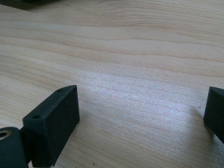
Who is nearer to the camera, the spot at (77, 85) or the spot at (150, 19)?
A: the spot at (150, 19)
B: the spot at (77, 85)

B

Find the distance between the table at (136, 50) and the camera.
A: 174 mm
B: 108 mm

A

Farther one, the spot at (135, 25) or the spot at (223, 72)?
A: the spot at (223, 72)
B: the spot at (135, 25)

B

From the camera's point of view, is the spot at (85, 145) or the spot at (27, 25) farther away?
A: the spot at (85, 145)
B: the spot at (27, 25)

B

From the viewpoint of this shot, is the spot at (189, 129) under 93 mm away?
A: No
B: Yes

A

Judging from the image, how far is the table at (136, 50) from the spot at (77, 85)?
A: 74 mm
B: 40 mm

A

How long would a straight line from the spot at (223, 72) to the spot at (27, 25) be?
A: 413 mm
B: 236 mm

B

